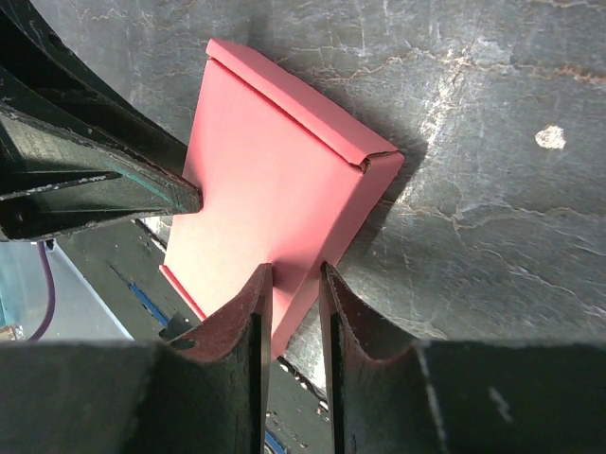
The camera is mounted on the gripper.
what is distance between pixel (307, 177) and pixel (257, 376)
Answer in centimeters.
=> 6.8 centimeters
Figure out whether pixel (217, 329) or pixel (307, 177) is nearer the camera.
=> Pixel (217, 329)
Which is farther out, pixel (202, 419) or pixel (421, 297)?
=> Pixel (421, 297)
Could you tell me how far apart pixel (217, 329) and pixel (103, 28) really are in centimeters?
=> 23.6 centimeters
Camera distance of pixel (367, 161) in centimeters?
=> 11.3 centimeters
